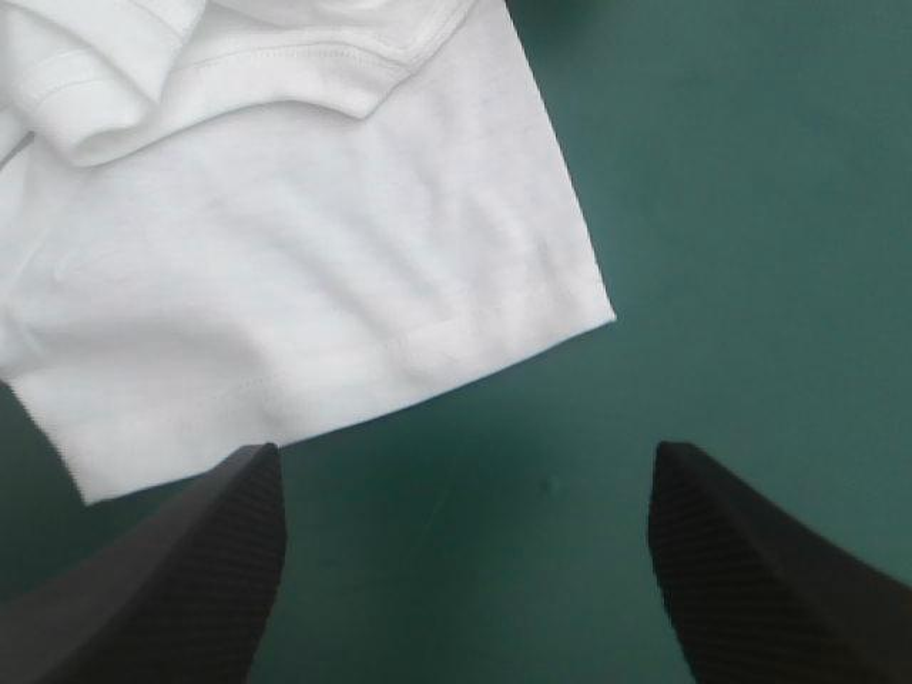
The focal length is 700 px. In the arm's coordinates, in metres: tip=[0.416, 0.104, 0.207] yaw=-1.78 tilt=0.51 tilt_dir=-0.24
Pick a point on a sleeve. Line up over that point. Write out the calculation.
Sleeve: at (315, 285)
Where the gripper would land: (451, 453)
Gap right in the picture ~ -0.048 m
Gap up in the picture ~ 0.055 m
Picture right, in the arm's axes = (cos(yaw), sin(yaw)) = (cos(-1.78), sin(-1.78)) = (-0.208, -0.978)
Picture up, in the arm's axes = (-sin(yaw), cos(yaw)) = (0.978, -0.208)
Move = gap right * picture right + gap up * picture up = -0.048 * (-0.208, -0.978) + 0.055 * (0.978, -0.208) = (0.064, 0.036) m
Target = tip + move = (0.416, 0.104) + (0.064, 0.036) = (0.480, 0.140) m
Length of the move = sqrt(0.064**2 + 0.036**2) = 0.073 m
Lined up already (within 0.02 m)? 0.073 >= 0.02, so no
